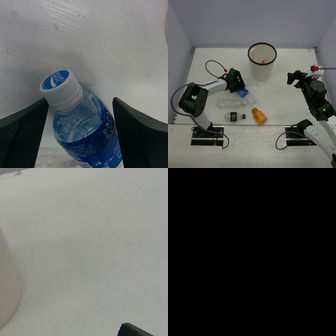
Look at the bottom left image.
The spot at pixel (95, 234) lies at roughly 0.551 metres from the camera.
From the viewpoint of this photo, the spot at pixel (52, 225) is 0.575 metres away.
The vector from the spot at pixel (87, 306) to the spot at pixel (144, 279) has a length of 0.087 metres.
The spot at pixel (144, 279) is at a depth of 0.491 metres.
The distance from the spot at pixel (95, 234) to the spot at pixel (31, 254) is 0.107 metres.
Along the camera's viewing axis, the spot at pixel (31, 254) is 0.546 metres out.
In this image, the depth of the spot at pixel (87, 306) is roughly 0.477 metres.
